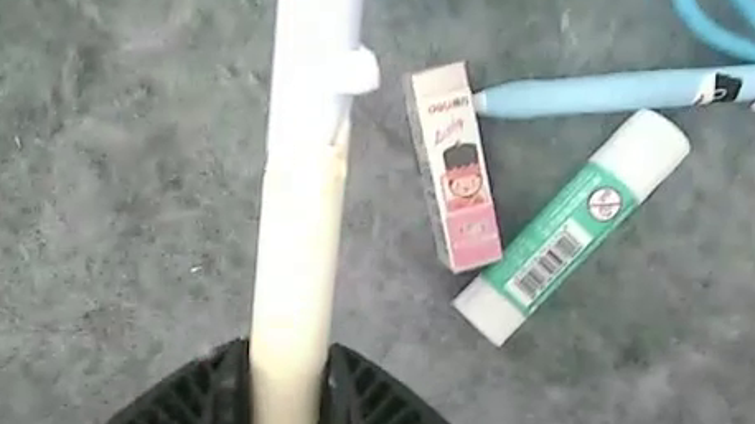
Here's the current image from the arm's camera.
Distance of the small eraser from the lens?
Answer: Around 8.4 inches
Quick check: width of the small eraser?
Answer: Around 0.7 inches
